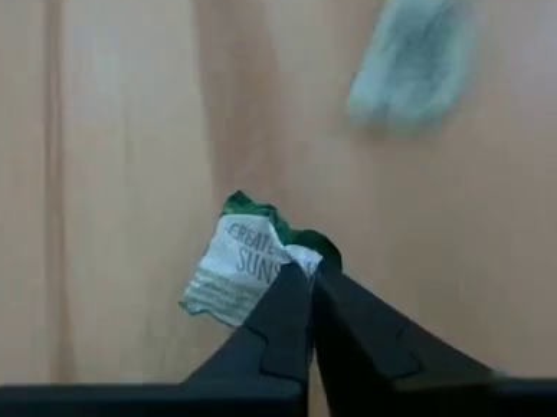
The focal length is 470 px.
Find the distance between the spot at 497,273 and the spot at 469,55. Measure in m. ~0.076 m
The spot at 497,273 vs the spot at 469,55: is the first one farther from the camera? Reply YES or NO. NO
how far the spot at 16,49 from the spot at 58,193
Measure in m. ~0.052 m
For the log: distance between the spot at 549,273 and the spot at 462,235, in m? ~0.028 m
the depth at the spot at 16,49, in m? ~0.143 m
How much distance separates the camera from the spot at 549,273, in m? ~0.142 m
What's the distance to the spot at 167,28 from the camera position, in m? ~0.152 m
